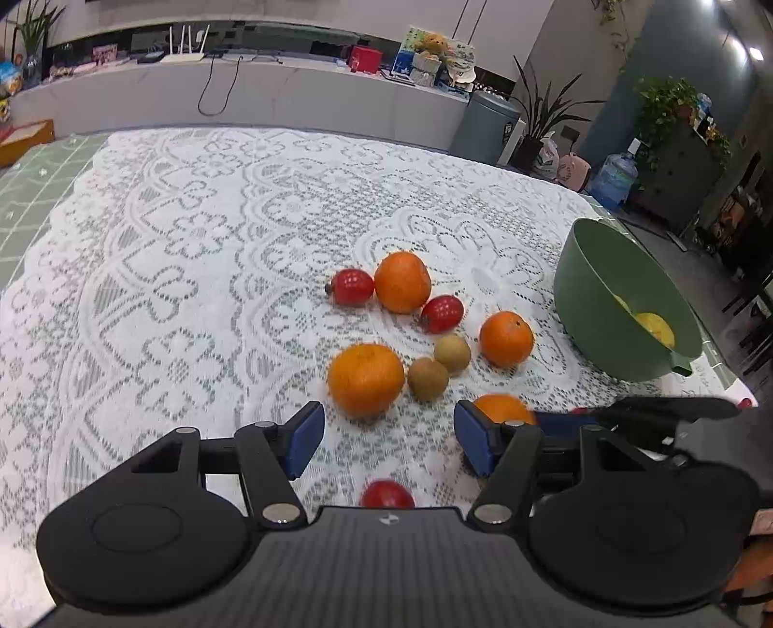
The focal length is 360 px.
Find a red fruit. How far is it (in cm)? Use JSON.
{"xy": [353, 286], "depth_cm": 26.5}
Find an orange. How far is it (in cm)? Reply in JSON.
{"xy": [366, 379], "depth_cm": 20.1}
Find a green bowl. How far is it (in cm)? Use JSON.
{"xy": [587, 309], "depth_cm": 28.7}
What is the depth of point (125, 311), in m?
0.213
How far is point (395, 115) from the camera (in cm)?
155.7
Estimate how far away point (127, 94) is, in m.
1.050
